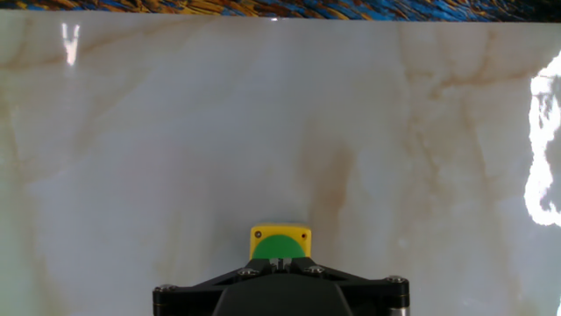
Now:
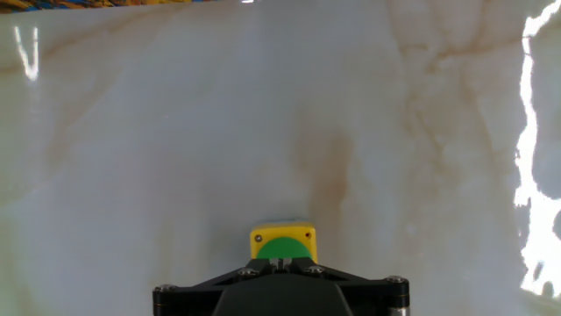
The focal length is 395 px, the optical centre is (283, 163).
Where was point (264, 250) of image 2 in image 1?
[261, 246]
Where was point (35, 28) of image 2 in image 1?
[77, 26]
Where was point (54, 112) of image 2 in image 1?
[87, 102]
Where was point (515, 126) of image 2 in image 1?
[514, 157]
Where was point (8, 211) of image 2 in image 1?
[34, 188]
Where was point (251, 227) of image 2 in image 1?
[252, 225]
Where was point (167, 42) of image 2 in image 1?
[195, 49]
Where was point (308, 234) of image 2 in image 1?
[304, 235]
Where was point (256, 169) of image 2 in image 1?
[263, 172]
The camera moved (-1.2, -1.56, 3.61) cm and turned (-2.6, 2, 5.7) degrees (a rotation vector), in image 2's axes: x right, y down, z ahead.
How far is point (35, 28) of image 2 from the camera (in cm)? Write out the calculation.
Match in image 1: (77, 26)
Lens distortion: small
Without the rotation = (77, 26) rotated by (2.6, -2, -5.7) degrees = (42, 25)
Parallax in x = 42 - 35 = 7 px, too small to triangulate
Depth by eye ≈ 47.2 cm
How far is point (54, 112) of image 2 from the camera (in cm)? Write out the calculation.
Match in image 1: (87, 102)
Lens distortion: small
Without the rotation = (87, 102) rotated by (2.6, -2, -5.7) degrees = (62, 103)
Parallax in y = 103 - 112 = -9 px, too small to triangulate
Depth by eye ≈ 47.1 cm
